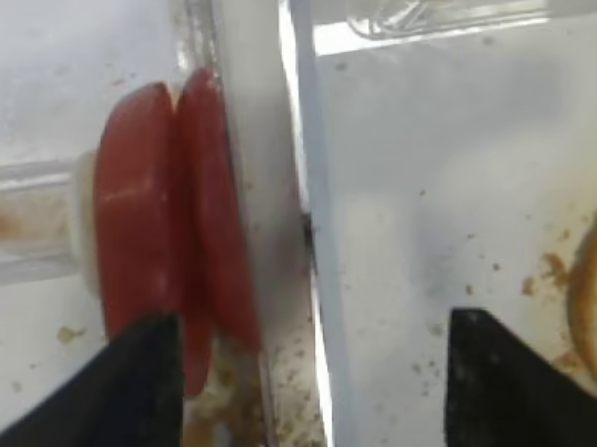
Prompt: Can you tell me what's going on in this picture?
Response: Two dark gripper fingertips hover over light-coloured metal or plastic bins, with red slices that look like tomato on the left, scattered crumbs and brownish stains, and part of a round, brown-edged item at the right.

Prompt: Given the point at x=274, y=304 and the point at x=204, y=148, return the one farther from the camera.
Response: point at x=274, y=304

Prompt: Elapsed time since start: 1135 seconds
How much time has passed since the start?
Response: 1135 seconds

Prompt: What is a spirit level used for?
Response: It's used to check whether a surface is perfectly horizontal or vertical.

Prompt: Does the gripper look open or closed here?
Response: It looks open.

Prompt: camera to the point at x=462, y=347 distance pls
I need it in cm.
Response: 10.9

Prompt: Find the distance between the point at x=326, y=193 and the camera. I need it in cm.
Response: 24.6

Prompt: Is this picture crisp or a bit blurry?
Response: It's a bit blurry, with soft edges throughout.

